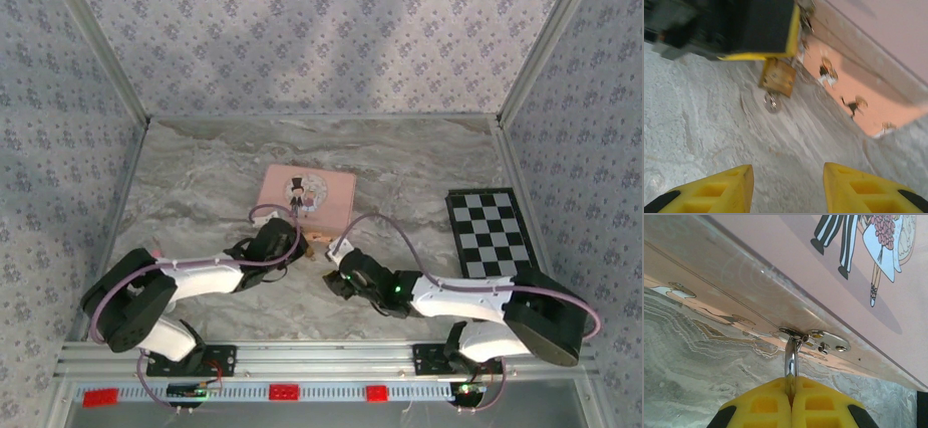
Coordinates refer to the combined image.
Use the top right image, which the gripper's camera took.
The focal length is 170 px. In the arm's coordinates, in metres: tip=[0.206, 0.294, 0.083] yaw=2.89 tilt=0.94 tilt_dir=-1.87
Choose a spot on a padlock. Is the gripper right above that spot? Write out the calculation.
Padlock: at (778, 78)
Where the gripper would land: (784, 181)
Gap right in the image ≈ -0.007 m
Gap up in the image ≈ 0.067 m
Image right, in the arm's axes = (cos(yaw), sin(yaw)) = (cos(2.89), sin(2.89)) = (-0.969, 0.249)
Image up, in the arm's axes = (-sin(yaw), cos(yaw)) = (-0.249, -0.969)
Move = gap right · image right + gap up · image up = -0.007 · (-0.969, 0.249) + 0.067 · (-0.249, -0.969) = (-0.010, -0.067) m
Target = tip + move = (0.206, 0.294) + (-0.010, -0.067) = (0.196, 0.227) m
Length of the move = √((-0.010)² + (-0.067)²) = 0.068 m
Lined up (within 0.02 m)? 0.068 ≥ 0.02, so no
